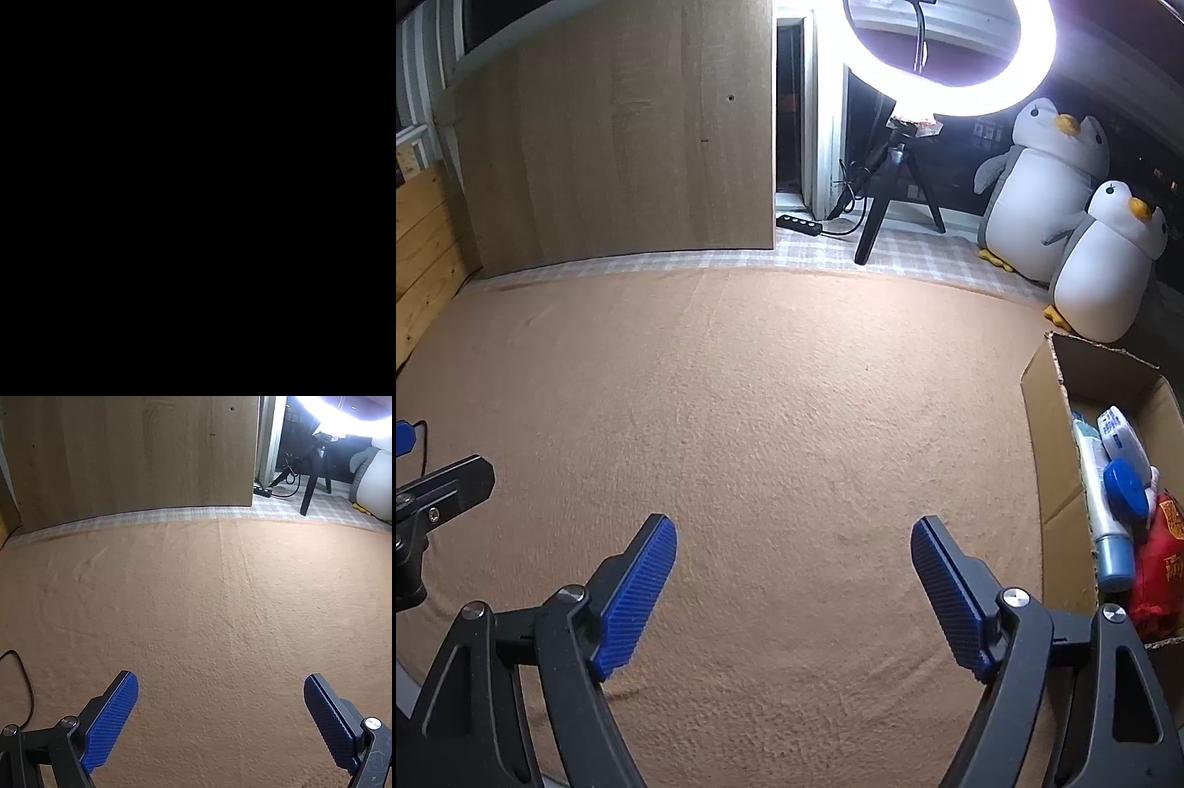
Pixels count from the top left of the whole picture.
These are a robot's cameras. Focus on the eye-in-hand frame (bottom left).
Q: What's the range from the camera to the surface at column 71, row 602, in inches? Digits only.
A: 13
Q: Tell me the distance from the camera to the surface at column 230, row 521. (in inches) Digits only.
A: 17
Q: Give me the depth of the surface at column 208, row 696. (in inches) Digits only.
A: 9
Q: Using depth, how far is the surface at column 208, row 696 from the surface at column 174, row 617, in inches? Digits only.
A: 4
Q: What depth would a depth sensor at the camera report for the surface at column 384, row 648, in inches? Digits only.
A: 10
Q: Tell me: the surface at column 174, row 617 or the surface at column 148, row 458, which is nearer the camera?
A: surface at column 174, row 617
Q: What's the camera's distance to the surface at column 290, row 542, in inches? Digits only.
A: 15
